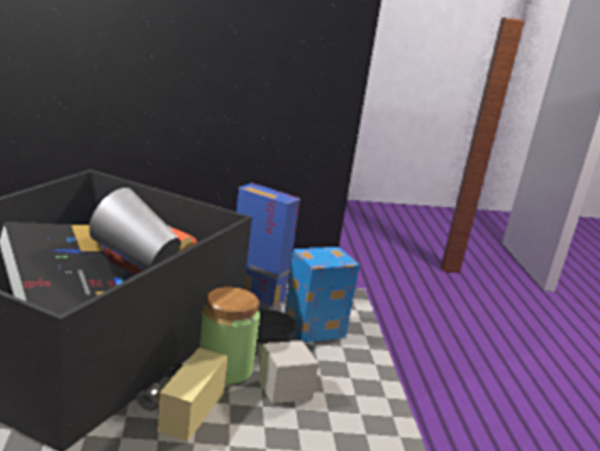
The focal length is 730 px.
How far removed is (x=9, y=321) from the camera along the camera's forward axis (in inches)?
29.23

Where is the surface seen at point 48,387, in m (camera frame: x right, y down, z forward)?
(-0.268, 0.171, 0.744)

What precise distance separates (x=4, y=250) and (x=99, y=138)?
59.3cm

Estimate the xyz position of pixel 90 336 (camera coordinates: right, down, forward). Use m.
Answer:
(-0.225, 0.119, 0.761)

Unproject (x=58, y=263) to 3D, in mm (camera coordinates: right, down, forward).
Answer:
(-311, 48, 916)

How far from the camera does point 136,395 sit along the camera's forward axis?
0.860m

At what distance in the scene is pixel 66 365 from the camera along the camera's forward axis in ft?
2.410

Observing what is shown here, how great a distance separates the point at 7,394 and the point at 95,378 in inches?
3.95

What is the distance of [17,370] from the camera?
2.490 feet

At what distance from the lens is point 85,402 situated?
0.783 m

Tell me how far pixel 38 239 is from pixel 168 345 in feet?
0.723

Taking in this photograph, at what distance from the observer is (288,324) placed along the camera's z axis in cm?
108.8

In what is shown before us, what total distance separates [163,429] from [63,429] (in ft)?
0.391

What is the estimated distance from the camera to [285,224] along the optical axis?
1.123m

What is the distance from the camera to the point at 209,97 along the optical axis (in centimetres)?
147.3

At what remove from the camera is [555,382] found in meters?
2.305

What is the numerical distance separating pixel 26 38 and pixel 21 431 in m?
0.879
